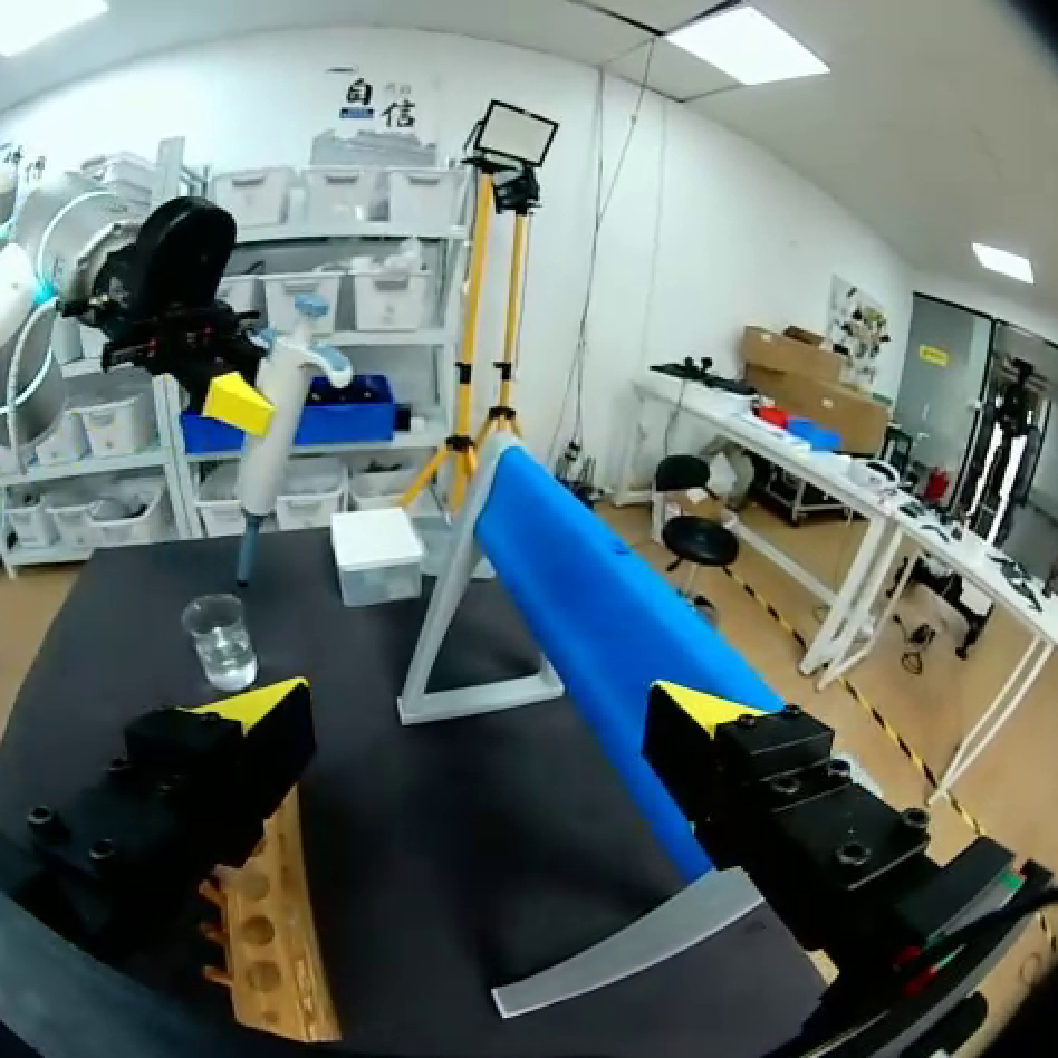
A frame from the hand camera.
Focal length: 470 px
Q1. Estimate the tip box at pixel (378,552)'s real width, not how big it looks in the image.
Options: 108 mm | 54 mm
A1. 108 mm

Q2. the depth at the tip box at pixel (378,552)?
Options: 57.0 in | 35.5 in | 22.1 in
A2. 22.1 in

